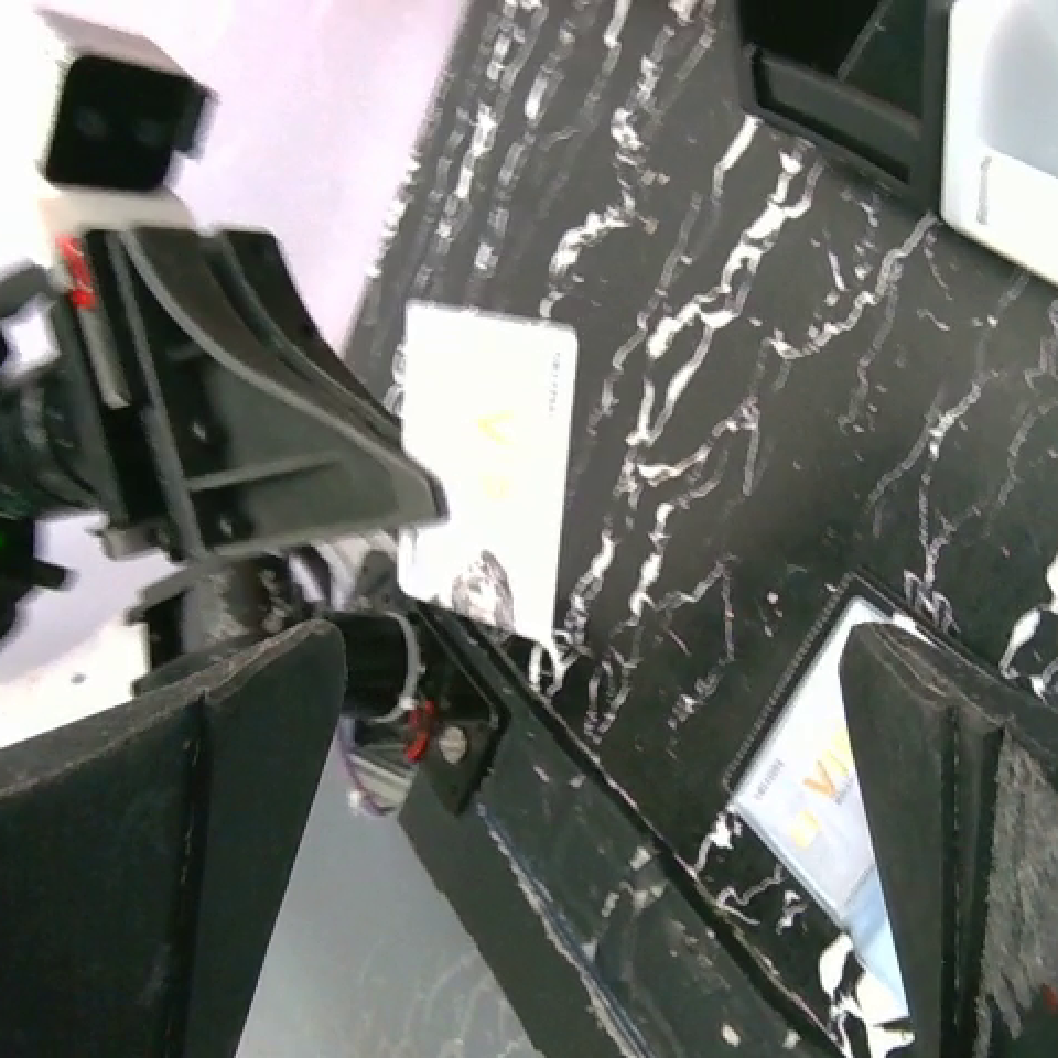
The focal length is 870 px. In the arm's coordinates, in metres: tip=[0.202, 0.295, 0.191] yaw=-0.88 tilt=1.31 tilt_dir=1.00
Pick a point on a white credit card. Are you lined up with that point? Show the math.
White credit card: pixel (488, 380)
Going straight down, the gripper lands at: (1030, 699)
Error right in the picture ≈ -0.063 m
Error up in the picture ≈ 0.077 m
Picture right, in the arm's axes = (cos(yaw), sin(yaw)) = (cos(-0.88), sin(-0.88)) = (0.637, -0.771)
Picture up, in the arm's axes = (-sin(yaw), cos(yaw)) = (0.771, 0.637)
Move = error right × picture right + error up × picture up = -0.063 × (0.637, -0.771) + 0.077 × (0.771, 0.637) = (0.019, 0.098) m
Target = tip + move = (0.202, 0.295) + (0.019, 0.098) = (0.221, 0.393) m
Distance to move = √(0.019² + 0.098²) = 0.100 m
Lined up (within 0.02 m)? 0.100 ≥ 0.02, so no
